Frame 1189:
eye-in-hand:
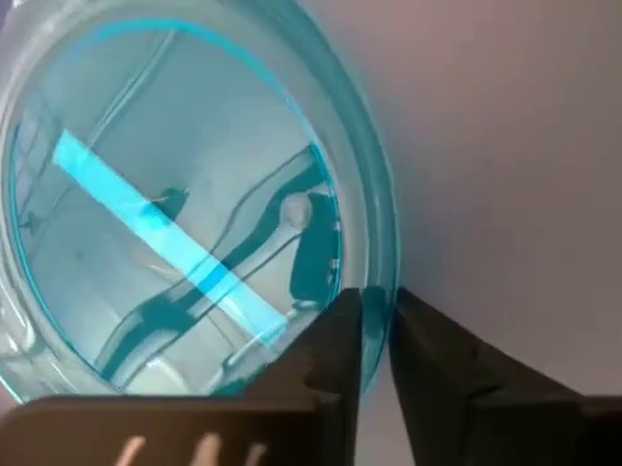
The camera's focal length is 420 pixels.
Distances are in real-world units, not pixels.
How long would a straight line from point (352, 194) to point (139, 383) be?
~9.9 cm

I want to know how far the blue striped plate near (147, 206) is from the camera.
~13.0 cm

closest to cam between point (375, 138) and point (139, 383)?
Point (375, 138)

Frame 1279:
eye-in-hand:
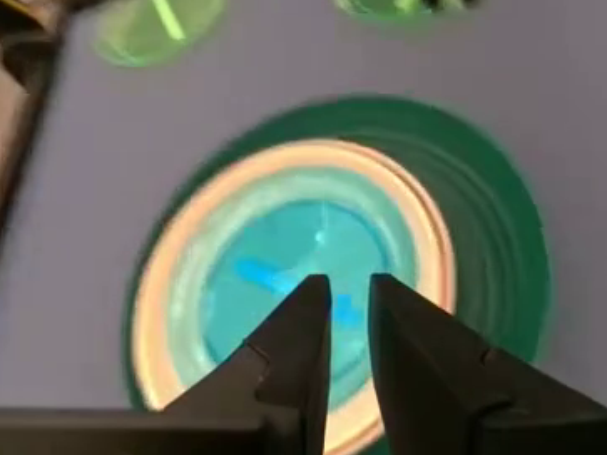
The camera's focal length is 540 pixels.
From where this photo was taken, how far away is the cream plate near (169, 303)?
~34.1 cm

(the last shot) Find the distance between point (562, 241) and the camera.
~31.6 cm

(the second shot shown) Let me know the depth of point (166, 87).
~52.0 cm

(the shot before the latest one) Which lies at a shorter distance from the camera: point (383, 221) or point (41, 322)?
Point (383, 221)

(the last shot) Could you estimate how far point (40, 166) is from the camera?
~52.9 cm

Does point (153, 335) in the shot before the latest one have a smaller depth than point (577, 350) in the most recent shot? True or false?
True

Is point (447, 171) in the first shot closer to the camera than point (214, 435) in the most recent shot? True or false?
False

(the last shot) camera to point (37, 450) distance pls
~3.5 cm

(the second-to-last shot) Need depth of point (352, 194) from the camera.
~10.7 cm

